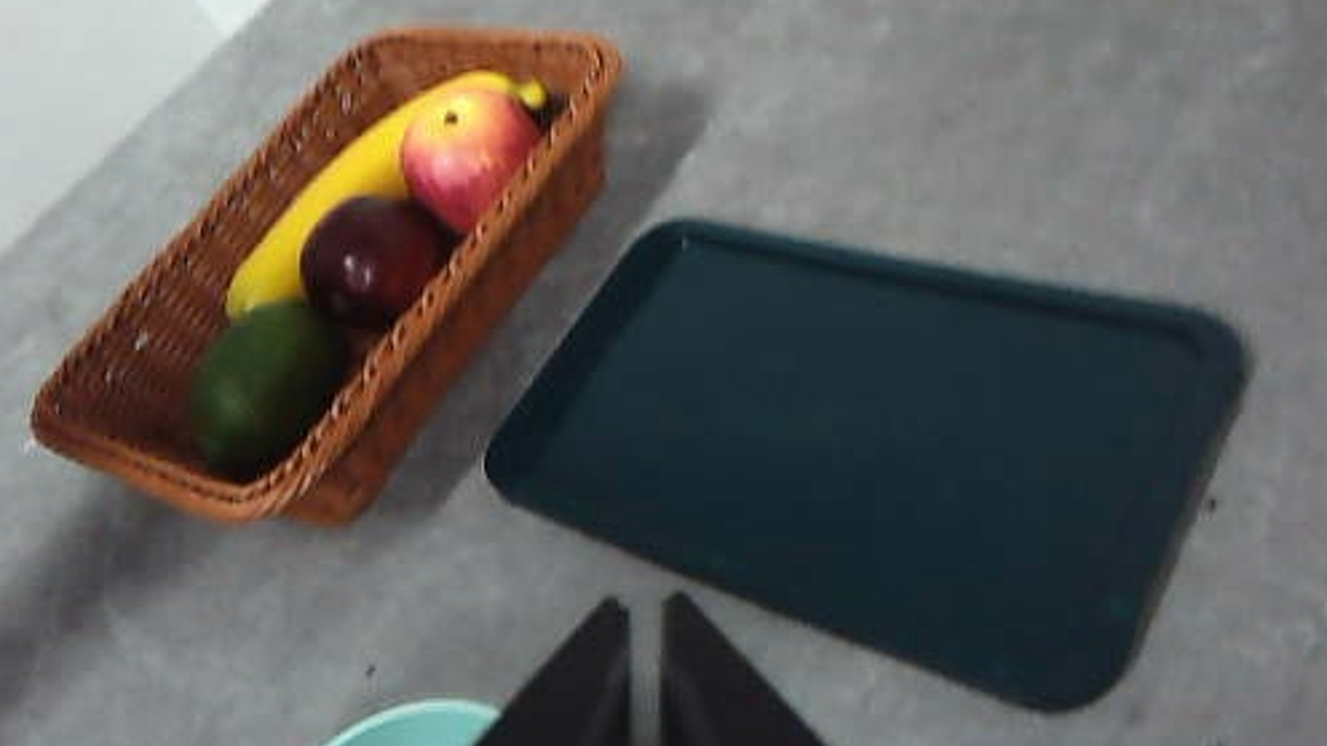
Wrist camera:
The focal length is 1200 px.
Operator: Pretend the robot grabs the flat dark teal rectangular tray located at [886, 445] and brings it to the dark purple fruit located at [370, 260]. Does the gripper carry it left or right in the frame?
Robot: left
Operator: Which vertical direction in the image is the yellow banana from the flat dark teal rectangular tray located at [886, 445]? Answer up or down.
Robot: up
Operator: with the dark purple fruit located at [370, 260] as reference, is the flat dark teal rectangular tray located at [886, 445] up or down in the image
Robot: down
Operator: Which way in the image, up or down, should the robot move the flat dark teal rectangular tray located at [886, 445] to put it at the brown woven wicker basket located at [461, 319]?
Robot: up
